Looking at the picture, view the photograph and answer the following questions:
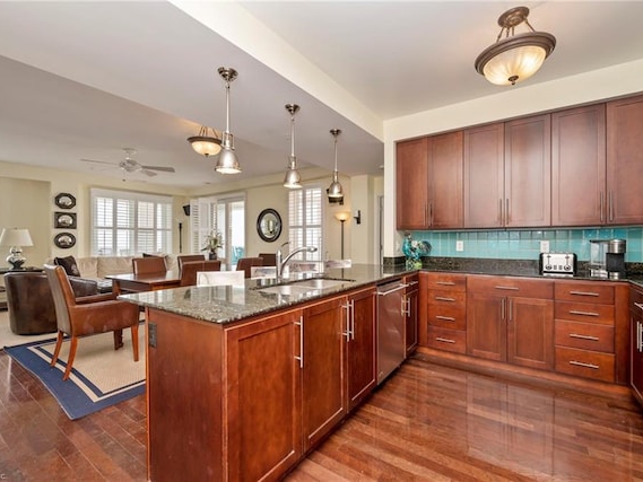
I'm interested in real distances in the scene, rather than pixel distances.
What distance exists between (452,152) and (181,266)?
11.3 ft

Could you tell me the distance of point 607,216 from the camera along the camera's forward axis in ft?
8.48

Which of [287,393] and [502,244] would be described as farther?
[502,244]

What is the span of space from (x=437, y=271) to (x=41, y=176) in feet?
25.1

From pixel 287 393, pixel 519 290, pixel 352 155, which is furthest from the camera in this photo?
pixel 352 155

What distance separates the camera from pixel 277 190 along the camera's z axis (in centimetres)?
694

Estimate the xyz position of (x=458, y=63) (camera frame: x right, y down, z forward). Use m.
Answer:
(1.11, -1.43, 2.44)

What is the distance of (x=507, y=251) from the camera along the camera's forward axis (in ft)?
10.9

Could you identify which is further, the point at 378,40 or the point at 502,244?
the point at 502,244

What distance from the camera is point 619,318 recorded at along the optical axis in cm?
230

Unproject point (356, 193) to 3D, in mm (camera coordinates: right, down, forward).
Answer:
(639, -852, 5482)

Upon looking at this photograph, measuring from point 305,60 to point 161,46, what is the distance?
102 cm

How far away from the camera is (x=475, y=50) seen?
2.26 metres

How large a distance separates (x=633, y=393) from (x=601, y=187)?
5.41 feet

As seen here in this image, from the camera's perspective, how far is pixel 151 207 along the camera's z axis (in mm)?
8228

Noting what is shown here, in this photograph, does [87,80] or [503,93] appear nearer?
[87,80]

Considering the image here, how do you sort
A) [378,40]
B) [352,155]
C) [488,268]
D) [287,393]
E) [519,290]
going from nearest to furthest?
1. [287,393]
2. [378,40]
3. [519,290]
4. [488,268]
5. [352,155]

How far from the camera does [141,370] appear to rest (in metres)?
2.92

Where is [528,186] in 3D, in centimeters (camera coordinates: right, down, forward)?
(201, -53, 292)

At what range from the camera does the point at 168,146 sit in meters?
4.91

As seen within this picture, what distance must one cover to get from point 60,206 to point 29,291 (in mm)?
3290

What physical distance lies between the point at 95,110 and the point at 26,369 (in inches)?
110

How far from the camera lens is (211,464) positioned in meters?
1.28
